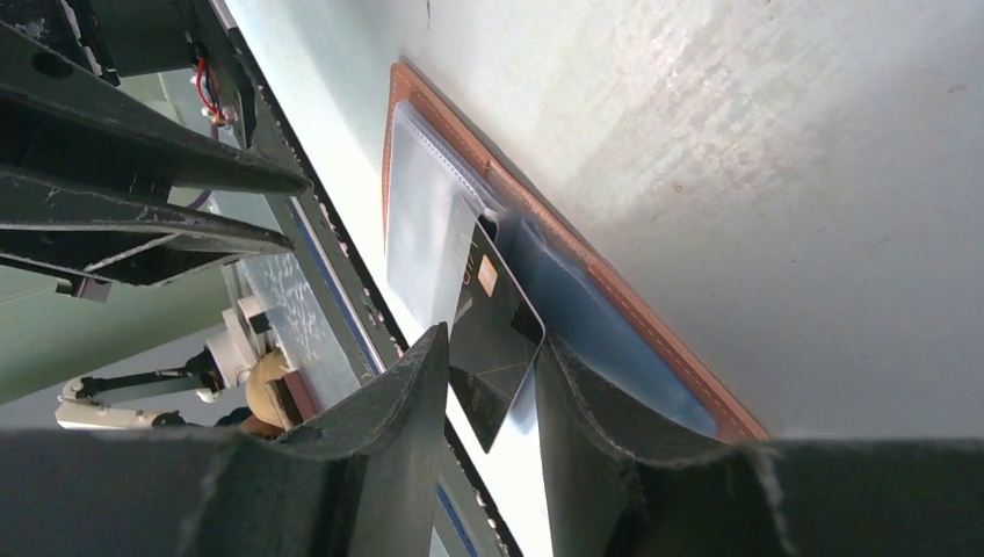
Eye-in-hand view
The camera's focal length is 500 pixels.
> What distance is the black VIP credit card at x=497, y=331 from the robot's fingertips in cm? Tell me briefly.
It measures 0.6 cm.
